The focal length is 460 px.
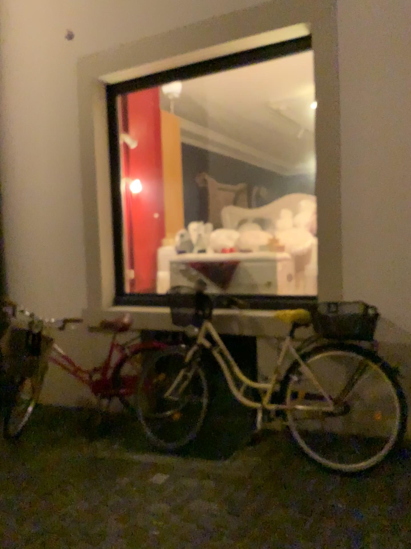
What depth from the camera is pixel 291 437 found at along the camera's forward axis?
2904 millimetres

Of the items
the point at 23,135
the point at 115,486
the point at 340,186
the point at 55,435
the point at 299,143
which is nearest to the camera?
the point at 115,486

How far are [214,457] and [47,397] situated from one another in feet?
6.33

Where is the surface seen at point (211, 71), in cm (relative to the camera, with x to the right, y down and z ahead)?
(6, -153, 358)

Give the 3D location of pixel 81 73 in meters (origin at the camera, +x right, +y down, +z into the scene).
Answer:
(-1.04, -1.65, 3.92)

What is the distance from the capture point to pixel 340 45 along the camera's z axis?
9.63 feet

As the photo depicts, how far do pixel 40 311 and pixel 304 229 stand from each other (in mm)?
2538

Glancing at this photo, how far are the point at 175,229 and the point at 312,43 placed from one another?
1.94m

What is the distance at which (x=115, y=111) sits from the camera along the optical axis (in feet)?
13.3

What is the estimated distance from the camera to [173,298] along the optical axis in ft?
10.9

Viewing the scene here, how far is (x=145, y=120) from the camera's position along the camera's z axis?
15.1 ft

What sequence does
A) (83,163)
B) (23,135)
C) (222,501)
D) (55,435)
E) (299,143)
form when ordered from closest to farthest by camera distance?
(222,501) < (299,143) < (55,435) < (83,163) < (23,135)

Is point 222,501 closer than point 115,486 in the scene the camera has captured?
Yes

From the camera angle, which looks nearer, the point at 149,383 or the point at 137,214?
the point at 149,383

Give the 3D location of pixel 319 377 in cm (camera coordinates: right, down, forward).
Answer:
(74, 70, 299)

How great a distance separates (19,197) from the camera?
4.36 metres

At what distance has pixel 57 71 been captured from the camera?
4047 mm

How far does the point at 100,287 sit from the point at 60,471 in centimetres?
156

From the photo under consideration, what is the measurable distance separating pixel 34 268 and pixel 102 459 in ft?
6.60

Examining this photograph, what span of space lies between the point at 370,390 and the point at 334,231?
40.6 inches

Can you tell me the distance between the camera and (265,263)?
11.7 ft

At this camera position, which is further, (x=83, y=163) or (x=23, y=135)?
(x=23, y=135)

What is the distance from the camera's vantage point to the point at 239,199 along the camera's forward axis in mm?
3572
